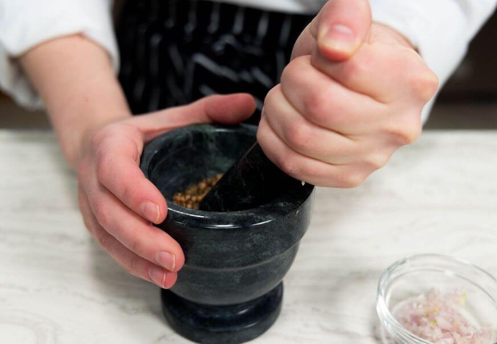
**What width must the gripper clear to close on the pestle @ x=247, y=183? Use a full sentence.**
The estimated width of the pestle @ x=247, y=183 is 1.3 in.

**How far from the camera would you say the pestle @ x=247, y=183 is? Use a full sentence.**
Looking through the camera, the pestle @ x=247, y=183 is about 22.2 in away.

